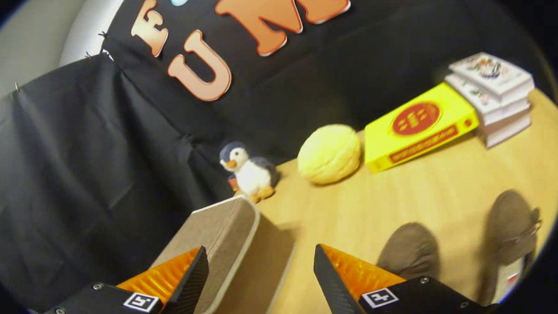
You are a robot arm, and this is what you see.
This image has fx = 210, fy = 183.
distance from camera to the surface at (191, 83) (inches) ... 33.0
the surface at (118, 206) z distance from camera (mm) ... 701
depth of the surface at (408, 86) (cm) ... 55.3
